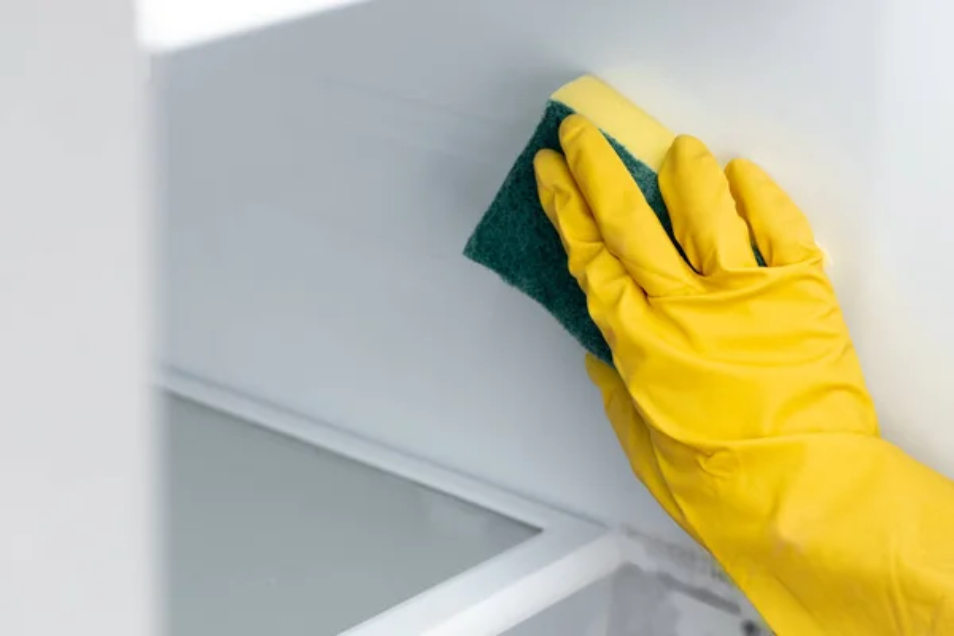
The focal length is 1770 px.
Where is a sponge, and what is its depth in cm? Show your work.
Pixel: (528, 223)
Opposite edges: (525, 293), (617, 93)
Span in pixels = sqrt((617 - 525)^2 + (293 - 93)^2) = 220 px
Real span ≈ 8.2 cm
Depth = focal length * real span / span in pixels = 1770 * 8.2 / 220 = 66.0 cm
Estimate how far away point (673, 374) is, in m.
0.613
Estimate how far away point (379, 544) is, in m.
0.749
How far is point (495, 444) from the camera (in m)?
0.739
